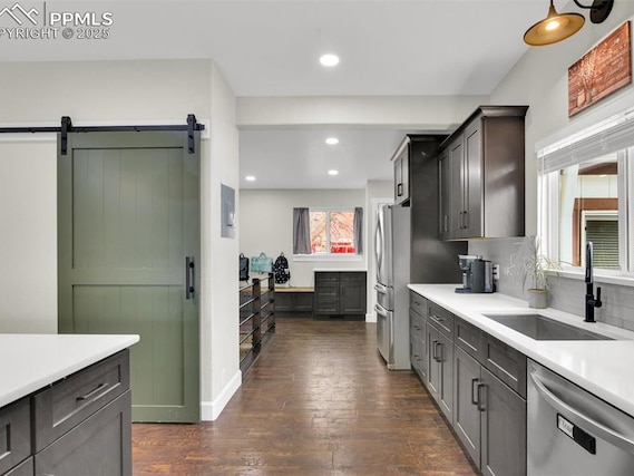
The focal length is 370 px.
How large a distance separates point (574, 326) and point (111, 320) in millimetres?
3030

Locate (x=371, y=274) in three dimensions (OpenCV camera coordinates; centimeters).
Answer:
(101, 68, 685)

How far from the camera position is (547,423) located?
1.33 m

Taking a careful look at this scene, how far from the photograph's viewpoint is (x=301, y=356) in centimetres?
452

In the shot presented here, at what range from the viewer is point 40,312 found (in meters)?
2.93

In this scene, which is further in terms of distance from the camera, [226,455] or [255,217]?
[255,217]

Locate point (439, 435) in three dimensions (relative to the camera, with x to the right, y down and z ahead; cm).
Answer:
(85, 137, 257)

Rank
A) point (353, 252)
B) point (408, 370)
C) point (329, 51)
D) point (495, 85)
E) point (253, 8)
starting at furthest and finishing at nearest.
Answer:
point (353, 252)
point (408, 370)
point (495, 85)
point (329, 51)
point (253, 8)

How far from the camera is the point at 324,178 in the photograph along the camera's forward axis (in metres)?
6.74

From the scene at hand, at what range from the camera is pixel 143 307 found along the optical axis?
2831mm

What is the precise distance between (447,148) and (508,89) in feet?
2.51

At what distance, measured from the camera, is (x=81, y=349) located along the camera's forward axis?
4.67ft

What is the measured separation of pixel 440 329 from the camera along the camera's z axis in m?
2.81

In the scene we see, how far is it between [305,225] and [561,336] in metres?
6.02

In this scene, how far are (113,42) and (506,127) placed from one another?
2.85 m

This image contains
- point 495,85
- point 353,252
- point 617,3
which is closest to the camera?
point 617,3

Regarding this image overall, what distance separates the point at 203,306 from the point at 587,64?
2868mm

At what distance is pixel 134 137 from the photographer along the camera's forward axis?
2.81 meters

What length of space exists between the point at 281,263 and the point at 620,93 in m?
6.38

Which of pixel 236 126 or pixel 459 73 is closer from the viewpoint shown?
pixel 459 73

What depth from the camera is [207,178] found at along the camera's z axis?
284 cm

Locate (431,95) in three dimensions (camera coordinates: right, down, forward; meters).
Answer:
(1.06, -1.31, 3.39)

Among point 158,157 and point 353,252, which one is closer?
point 158,157
